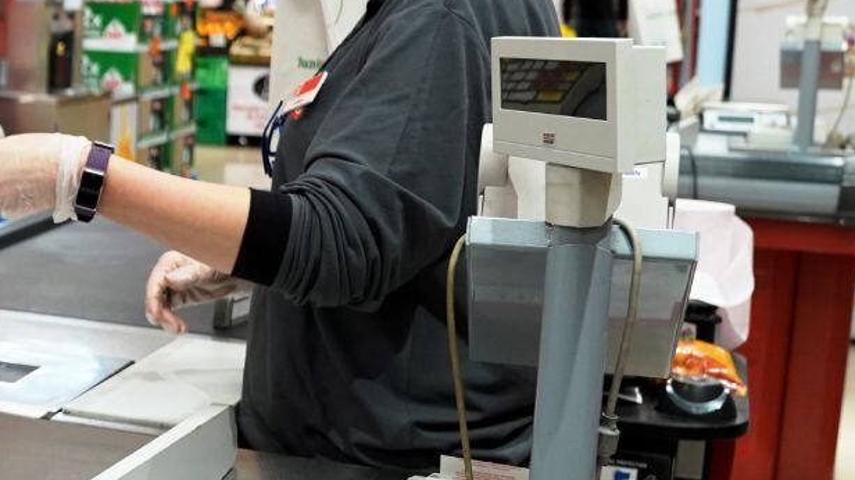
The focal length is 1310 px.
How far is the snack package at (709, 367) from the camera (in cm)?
246.9
